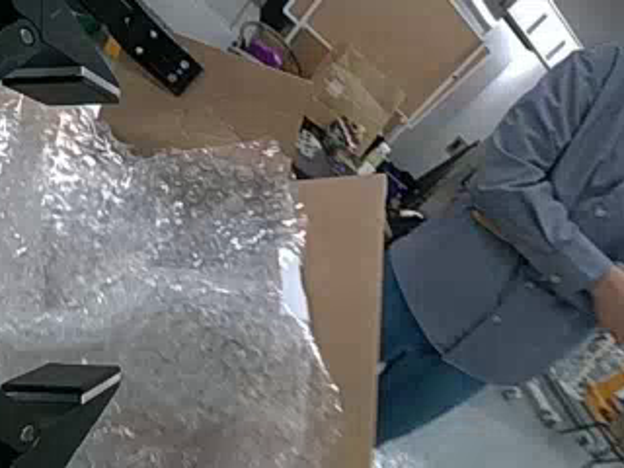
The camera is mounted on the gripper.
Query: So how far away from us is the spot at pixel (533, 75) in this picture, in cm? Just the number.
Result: 424.6
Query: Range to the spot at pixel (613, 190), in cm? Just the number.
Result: 68.8
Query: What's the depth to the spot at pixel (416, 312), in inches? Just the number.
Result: 31.6
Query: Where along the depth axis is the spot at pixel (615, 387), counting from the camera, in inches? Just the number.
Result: 197.5
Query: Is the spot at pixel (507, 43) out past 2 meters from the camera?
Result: Yep.
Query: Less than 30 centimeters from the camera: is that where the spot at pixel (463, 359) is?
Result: Nope.
